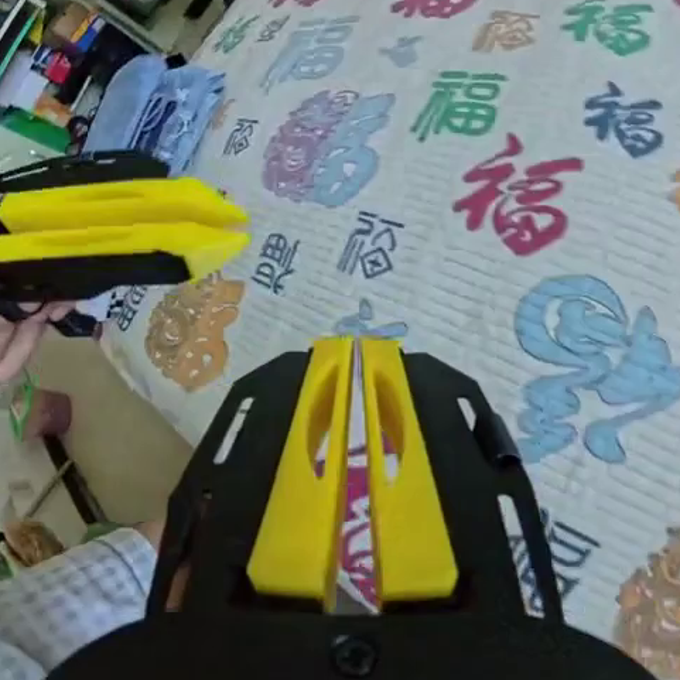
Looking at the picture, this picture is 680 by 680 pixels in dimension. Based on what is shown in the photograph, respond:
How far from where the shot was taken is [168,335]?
1.662 ft

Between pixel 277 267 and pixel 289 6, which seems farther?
pixel 289 6

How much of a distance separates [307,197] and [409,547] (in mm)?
410

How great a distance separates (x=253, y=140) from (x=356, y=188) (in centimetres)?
20.0

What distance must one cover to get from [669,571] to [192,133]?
0.752m

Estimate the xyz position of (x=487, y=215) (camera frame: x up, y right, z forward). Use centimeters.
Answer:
(10.7, 12.5, 31.6)

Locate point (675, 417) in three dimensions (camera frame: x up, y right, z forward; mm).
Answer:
(-55, 243, 221)

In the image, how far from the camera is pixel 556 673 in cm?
3.7

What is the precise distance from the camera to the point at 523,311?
0.290m

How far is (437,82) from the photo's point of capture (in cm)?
36.2

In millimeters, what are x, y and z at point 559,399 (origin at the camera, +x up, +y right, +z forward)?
(-44, 165, 268)

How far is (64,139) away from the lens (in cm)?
167.5

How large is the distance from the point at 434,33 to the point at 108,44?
6.355ft

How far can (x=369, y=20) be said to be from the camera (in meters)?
0.431

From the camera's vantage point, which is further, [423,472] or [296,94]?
[296,94]

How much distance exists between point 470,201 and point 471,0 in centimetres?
28.9

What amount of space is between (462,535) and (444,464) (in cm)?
1.6

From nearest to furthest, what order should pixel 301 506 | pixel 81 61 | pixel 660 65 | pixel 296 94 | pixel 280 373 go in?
1. pixel 301 506
2. pixel 280 373
3. pixel 660 65
4. pixel 296 94
5. pixel 81 61

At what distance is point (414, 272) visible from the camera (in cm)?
34.3

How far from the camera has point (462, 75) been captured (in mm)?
347

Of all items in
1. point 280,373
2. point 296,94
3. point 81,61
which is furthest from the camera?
point 81,61

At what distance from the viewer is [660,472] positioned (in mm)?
220
